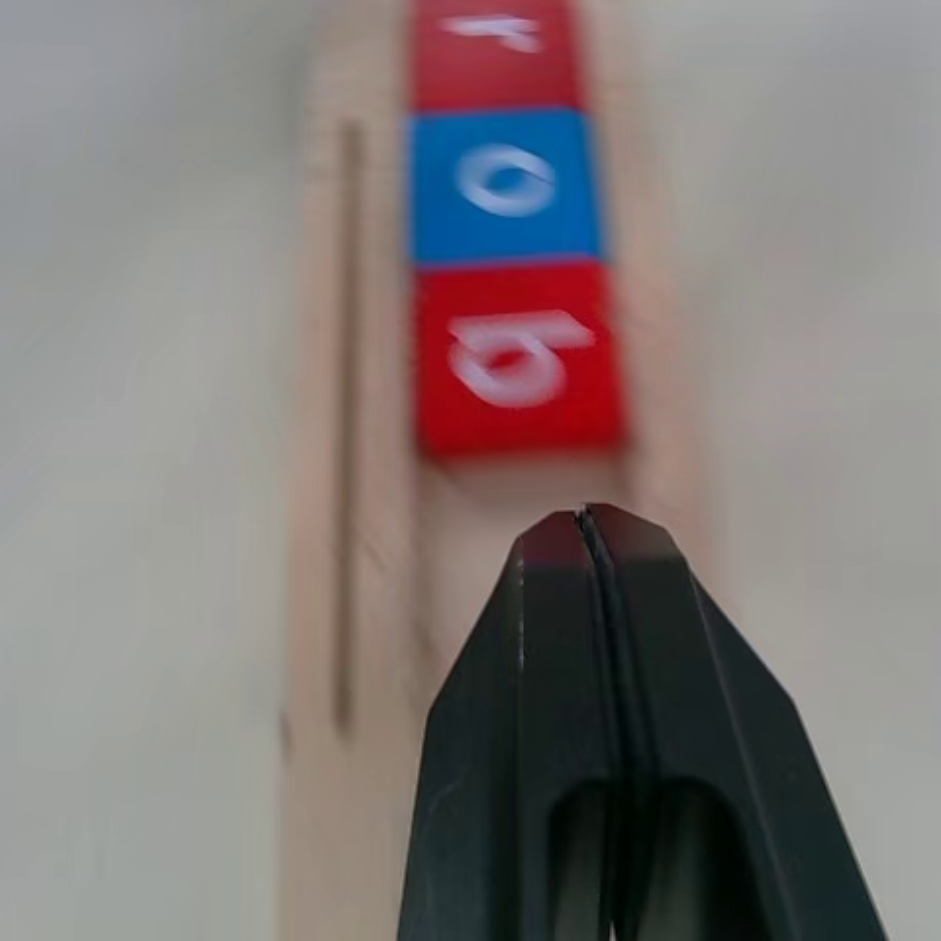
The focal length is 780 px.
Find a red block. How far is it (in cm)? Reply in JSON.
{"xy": [518, 373], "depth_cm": 11.1}
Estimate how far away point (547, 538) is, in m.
0.081
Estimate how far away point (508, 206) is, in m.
0.121
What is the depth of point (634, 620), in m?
0.067
